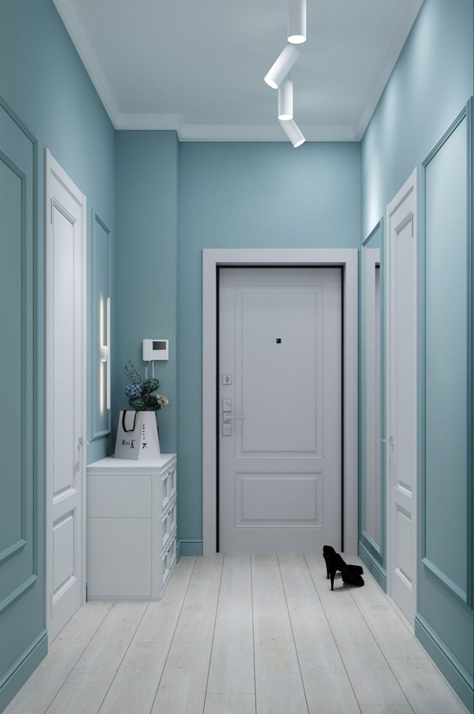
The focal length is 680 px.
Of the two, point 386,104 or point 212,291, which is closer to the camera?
point 386,104

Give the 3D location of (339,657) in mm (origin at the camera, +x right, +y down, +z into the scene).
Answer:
(428, 1252, 2846)

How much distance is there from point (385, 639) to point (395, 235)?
1981mm

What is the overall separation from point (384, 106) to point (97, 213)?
1752 millimetres

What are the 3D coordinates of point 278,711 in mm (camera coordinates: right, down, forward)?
(144, 1231, 2371)

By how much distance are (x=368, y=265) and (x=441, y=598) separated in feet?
7.54

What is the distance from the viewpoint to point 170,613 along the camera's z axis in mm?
3420

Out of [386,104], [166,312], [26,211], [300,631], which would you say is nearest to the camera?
[26,211]

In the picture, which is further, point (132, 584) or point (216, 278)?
point (216, 278)

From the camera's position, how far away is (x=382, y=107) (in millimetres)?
3896

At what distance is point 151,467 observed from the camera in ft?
12.0

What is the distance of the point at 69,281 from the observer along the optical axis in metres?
3.33

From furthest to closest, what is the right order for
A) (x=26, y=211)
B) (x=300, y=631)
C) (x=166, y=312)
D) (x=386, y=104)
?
(x=166, y=312) > (x=386, y=104) > (x=300, y=631) > (x=26, y=211)

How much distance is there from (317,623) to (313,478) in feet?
5.12

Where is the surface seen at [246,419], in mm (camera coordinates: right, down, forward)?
(70, 439, 4793)

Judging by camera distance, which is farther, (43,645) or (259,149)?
(259,149)

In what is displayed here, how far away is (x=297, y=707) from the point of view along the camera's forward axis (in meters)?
2.40

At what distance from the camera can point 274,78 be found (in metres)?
3.05

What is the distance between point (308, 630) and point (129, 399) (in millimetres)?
1766

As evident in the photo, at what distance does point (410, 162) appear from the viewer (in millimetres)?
3211

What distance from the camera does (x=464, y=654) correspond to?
94.6 inches

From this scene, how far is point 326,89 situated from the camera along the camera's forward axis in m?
4.07

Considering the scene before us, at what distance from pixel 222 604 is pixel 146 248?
230 cm
